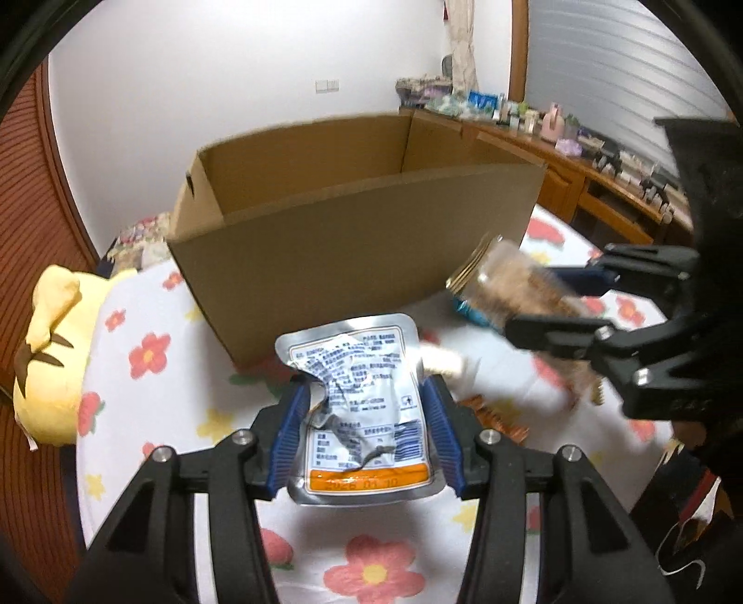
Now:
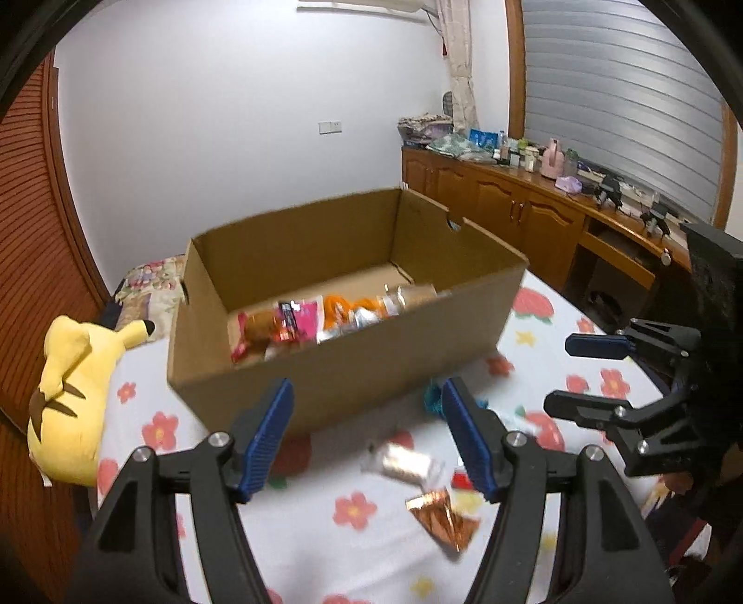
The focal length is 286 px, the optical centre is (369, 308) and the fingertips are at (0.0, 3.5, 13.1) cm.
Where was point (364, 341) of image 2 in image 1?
[379, 207]
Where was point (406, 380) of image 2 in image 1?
[424, 279]
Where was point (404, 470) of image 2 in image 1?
[436, 370]
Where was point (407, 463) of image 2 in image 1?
[438, 364]
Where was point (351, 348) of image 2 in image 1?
[366, 215]
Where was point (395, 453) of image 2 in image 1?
[425, 348]
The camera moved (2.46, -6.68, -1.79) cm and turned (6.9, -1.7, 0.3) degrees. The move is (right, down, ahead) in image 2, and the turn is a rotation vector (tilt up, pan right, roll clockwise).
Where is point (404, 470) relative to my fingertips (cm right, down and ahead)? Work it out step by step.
In image 1: (436, 370)
Lens distortion: too large to triangulate
Depth by eye ≈ 20.7 cm
Right of the camera ≈ 2.9 cm
Down from the camera ≈ 13.4 cm
From the fingertips = (right, down, depth) - fingertips = (2.9, 13.4, 20.7) - (0.0, 3.5, 13.1) = (2.9, 9.9, 7.6) cm
Would the fingertips close on that exact spot? no
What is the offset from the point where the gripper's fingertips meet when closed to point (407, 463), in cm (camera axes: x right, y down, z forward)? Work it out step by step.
In image 1: (438, 364)
Lens distortion: too large to triangulate
Depth by eye ≈ 21.1 cm
Right of the camera ≈ 3.1 cm
Down from the camera ≈ 12.9 cm
From the fingertips = (right, down, depth) - fingertips = (3.1, 12.9, 21.1) - (0.0, 3.5, 13.1) = (3.1, 9.4, 8.0) cm
Would the fingertips close on that exact spot? no
